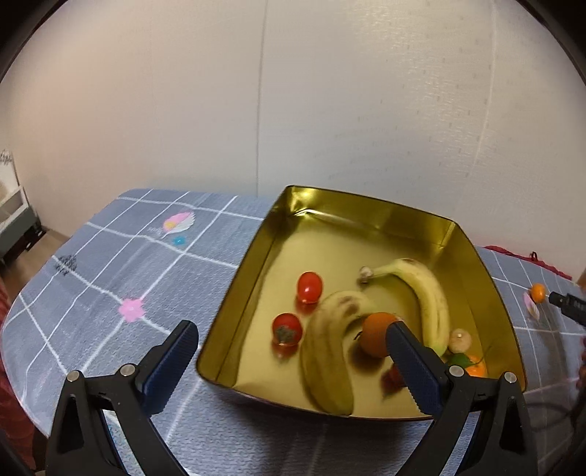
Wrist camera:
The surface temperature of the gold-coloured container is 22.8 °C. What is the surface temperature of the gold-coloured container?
22.8 °C

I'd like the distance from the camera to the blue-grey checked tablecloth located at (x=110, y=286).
212 millimeters

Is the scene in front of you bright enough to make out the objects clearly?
Yes, the scene is lit well enough to make out the main objects clearly.

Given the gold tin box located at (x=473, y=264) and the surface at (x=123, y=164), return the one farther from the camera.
the surface at (x=123, y=164)

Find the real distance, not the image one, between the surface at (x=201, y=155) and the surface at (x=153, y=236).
211 millimeters

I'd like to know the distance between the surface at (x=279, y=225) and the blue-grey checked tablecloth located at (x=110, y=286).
244 millimeters

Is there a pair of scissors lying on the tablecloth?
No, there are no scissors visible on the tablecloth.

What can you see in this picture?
A gold-coloured container holding bananas and several small red, orange and pale round items sits on a blue-grey patterned tablecloth against a pale wall, with dark gripper fingers in the foreground.

